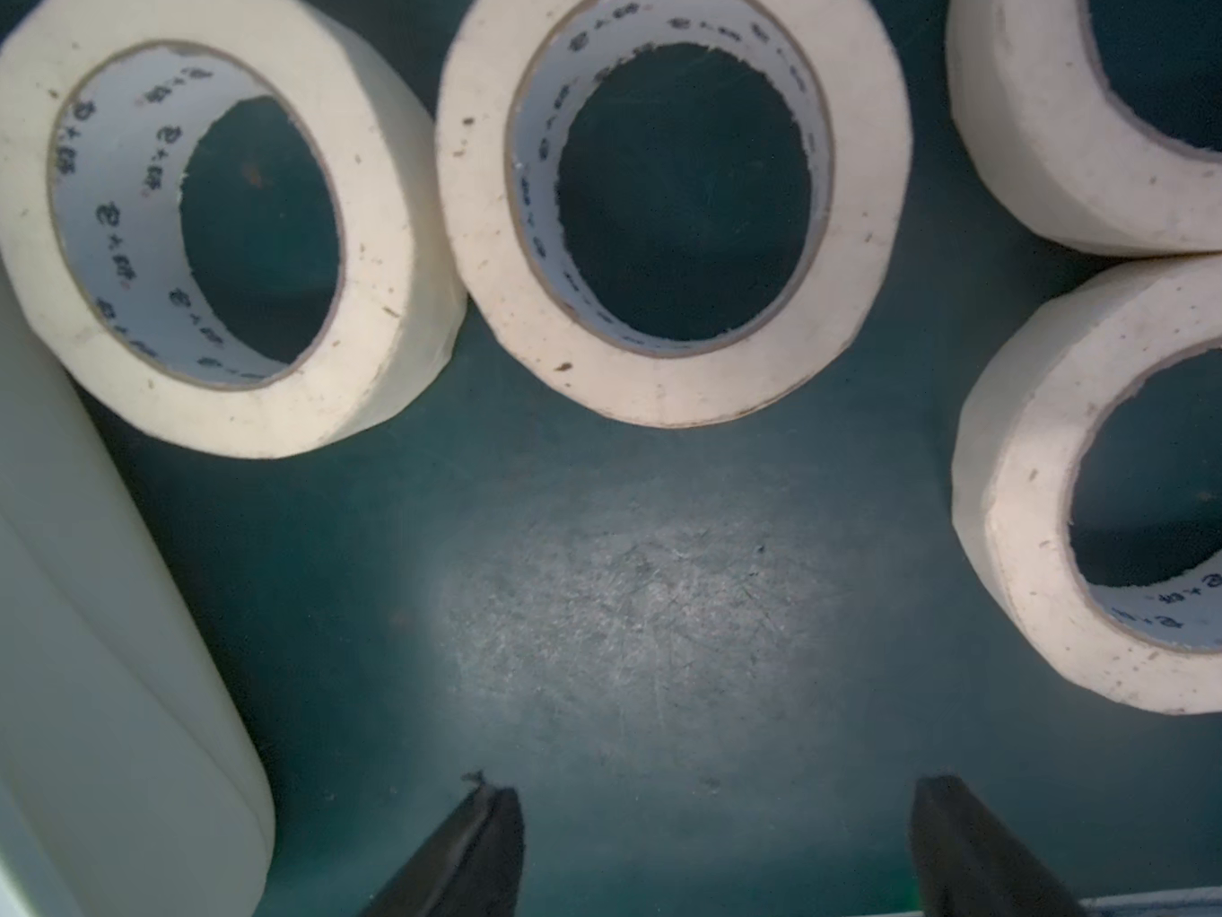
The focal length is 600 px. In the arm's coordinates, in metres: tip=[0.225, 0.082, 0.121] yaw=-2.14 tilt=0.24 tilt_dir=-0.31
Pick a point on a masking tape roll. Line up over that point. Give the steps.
Masking tape roll: at (120, 70)
Spot straight below the gripper: (724, 575)
Offset right in the image ≈ -0.158 m
Offset up in the image ≈ 0.135 m
Image right, in the arm's axes = (cos(yaw), sin(yaw)) = (cos(-2.14), sin(-2.14)) = (-0.539, -0.842)
Image up, in the arm's axes = (-sin(yaw), cos(yaw)) = (0.842, -0.539)
Move = offset right × image right + offset up × image up = -0.158 × (-0.539, -0.842) + 0.135 × (0.842, -0.539) = (0.199, 0.060) m
Target = tip + move = (0.225, 0.082) + (0.199, 0.060) = (0.424, 0.142) m
Distance to move = √(0.199² + 0.060²) = 0.208 m
Lined up to begin with (within 0.02 m)? 0.208 ≥ 0.02, so no
